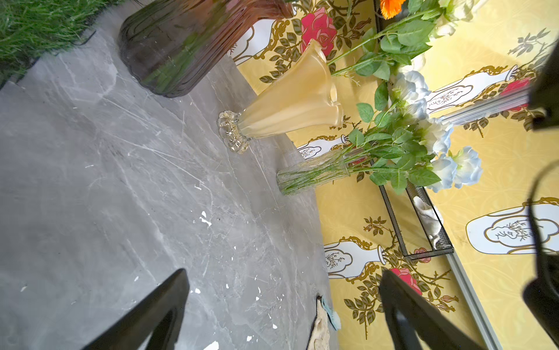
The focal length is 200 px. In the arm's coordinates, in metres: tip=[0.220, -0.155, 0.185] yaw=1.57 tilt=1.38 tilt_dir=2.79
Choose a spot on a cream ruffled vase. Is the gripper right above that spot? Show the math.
Cream ruffled vase: at (296, 97)
Where the gripper would land: (91, 309)
Error right in the image: about 0.071 m
Error up in the image: about 0.270 m
Image right, in the arm's axes = (cos(yaw), sin(yaw)) = (cos(1.57), sin(1.57)) = (0.001, 1.000)
Image up, in the arm's axes = (-sin(yaw), cos(yaw)) = (-1.000, 0.001)
Move = error right * image right + error up * image up = 0.071 * (0.001, 1.000) + 0.270 * (-1.000, 0.001) = (-0.270, 0.071) m
Target = tip + move = (0.220, -0.155) + (-0.270, 0.071) = (-0.050, -0.084) m
Length of the move = sqrt((-0.270)^2 + 0.071^2) = 0.279 m
Lined up (within 0.02 m)? 0.279 >= 0.02, so no
